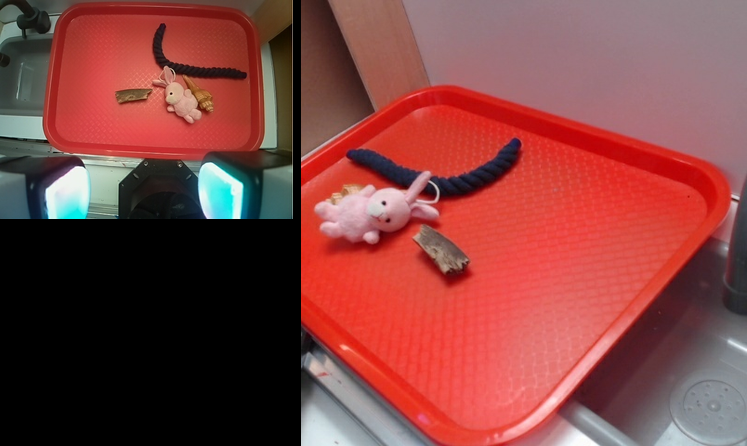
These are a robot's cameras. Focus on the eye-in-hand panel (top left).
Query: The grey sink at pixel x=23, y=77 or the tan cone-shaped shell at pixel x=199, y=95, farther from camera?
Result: the grey sink
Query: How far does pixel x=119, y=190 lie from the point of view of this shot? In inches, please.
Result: 10.5 inches
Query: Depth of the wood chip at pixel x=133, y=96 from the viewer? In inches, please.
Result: 10.8 inches
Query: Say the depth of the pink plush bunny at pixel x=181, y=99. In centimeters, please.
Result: 25.5 centimeters
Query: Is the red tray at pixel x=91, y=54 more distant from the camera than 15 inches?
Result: nope
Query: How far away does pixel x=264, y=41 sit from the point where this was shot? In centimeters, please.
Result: 27.7 centimeters
